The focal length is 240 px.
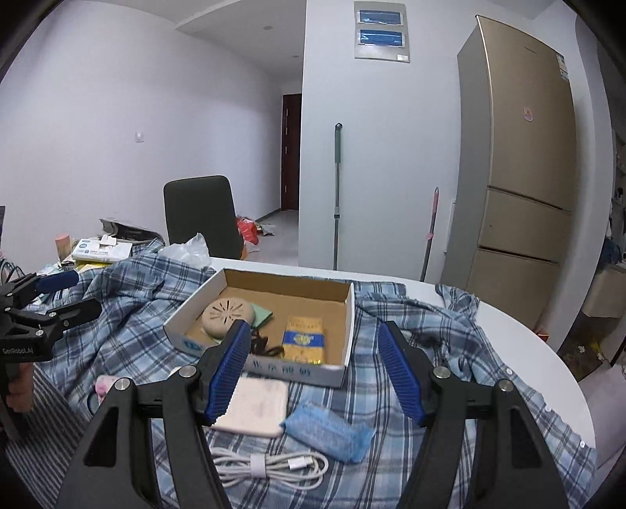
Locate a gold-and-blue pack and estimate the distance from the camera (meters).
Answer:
(304, 339), 0.301 meters

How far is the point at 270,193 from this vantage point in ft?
12.629

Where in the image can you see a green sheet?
(263, 313)

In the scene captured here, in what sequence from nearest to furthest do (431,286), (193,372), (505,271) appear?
(193,372), (431,286), (505,271)

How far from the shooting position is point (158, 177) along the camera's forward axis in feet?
5.393

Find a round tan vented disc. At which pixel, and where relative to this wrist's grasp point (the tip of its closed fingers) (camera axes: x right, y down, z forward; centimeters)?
(227, 313), offset (-12.4, 4.0, 20.3)

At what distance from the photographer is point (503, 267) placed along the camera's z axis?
79.9 cm

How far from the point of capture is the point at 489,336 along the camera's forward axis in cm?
31.9

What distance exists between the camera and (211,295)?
388 mm

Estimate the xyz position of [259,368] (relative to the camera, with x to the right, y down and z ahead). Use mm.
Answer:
(-61, 123, 255)

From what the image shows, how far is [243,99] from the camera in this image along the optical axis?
99.42 inches

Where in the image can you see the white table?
[520, 333]

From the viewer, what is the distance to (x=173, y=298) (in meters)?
0.376

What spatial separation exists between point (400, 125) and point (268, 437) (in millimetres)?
1433

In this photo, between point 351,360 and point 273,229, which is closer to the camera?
point 351,360

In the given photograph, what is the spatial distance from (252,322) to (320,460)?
21.5cm

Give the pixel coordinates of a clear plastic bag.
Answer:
(189, 250)

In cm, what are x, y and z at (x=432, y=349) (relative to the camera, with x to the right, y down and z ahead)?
(17.3, 12.6, 29.8)

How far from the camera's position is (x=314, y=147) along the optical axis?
1320 millimetres

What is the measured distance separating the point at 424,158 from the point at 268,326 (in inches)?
49.88

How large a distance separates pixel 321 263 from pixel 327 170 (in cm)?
59.8

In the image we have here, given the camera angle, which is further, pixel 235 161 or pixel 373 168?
pixel 235 161

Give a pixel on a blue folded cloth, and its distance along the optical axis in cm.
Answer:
[328,433], 17.2 cm
